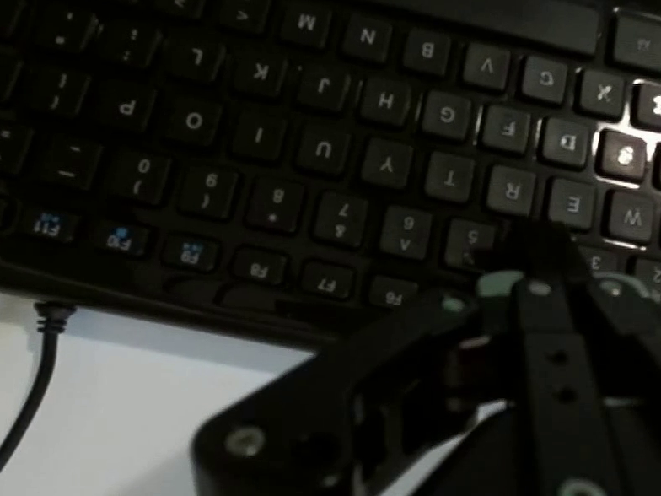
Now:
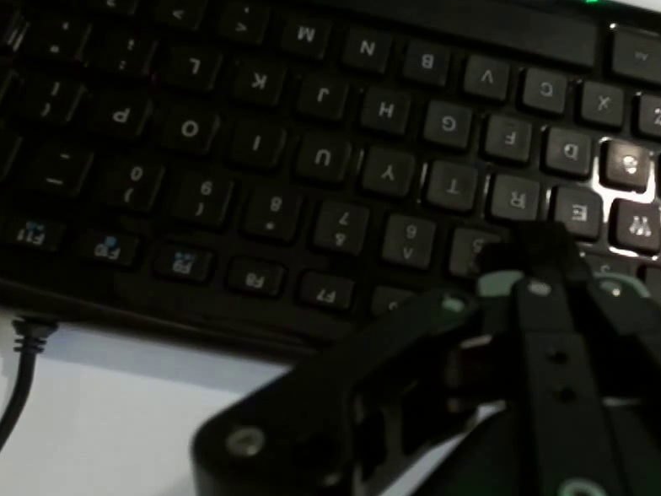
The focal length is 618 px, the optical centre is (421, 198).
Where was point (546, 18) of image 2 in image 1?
[549, 4]
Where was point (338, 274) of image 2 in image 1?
[338, 264]
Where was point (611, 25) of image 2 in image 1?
[615, 9]
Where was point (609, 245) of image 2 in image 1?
[601, 236]
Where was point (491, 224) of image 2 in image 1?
[486, 216]
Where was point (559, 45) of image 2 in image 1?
[561, 31]
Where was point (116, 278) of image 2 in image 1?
[128, 267]
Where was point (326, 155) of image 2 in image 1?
[327, 147]
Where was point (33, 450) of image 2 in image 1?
[59, 420]
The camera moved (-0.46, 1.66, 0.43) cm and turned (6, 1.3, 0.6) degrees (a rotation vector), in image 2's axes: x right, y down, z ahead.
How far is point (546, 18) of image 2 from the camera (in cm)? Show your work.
Match in image 1: (549, 4)
Lens distortion: small
Without the rotation = (549, 4) rotated by (-6, -1.3, -0.6) degrees = (530, 73)
Shift in y = 73 − 18 = 55 px
Pixels from centre = 73 − 198 = -125 px
Depth = (focal length × move down − pixels from centre × move ahead) ÷ shift = (618 × 1.66 − (-125) × 0.43) ÷ 55 = (1025.88 − (-53.75)) ÷ 55 = 1079.63 ÷ 55 = 19.6 cm
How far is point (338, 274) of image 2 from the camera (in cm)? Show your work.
Match in image 1: (338, 264)
Lens distortion: small
Without the rotation = (338, 264) rotated by (-6, -1.3, -0.6) degrees = (323, 332)
Shift in y = 332 − 274 = 58 px
Pixels from centre = 332 − 198 = 134 px
Depth = (focal length × move down − pixels from centre × move ahead) ÷ shift = (618 × 1.66 − 134 × 0.43) ÷ 58 = (1025.88 − 57.62) ÷ 58 = 968.26 ÷ 58 = 16.7 cm
